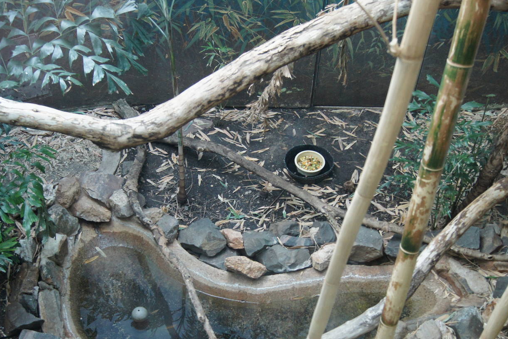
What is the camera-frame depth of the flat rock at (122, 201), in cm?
319.9
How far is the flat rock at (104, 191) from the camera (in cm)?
300.7
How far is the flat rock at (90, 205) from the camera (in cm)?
316.9
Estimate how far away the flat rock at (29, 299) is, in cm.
264.9
